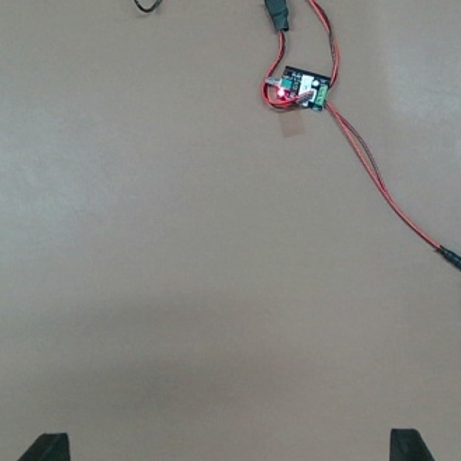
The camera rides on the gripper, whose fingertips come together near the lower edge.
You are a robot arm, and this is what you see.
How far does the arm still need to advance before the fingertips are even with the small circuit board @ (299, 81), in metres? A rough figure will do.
~0.41 m.
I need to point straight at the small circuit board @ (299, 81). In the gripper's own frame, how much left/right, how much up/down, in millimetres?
Right 41 mm, up 187 mm.
